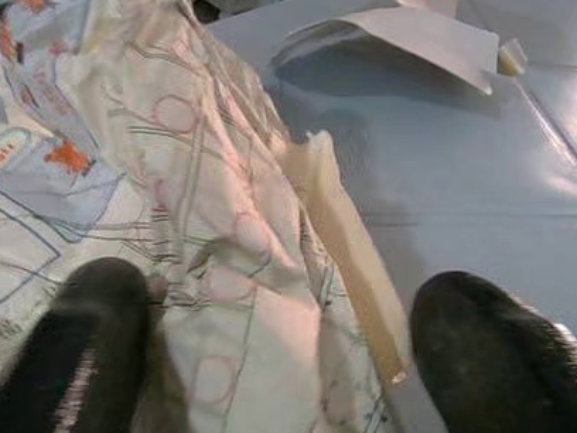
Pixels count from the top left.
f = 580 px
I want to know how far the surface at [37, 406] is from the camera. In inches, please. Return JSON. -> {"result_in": 2.4}
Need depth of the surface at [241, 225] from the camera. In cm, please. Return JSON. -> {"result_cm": 9.6}
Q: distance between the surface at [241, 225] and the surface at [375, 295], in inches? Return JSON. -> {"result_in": 1.2}
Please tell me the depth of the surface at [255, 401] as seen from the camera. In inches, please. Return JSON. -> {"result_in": 3.2}
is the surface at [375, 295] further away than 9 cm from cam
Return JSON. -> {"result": true}
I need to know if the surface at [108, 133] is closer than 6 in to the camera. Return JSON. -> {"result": true}
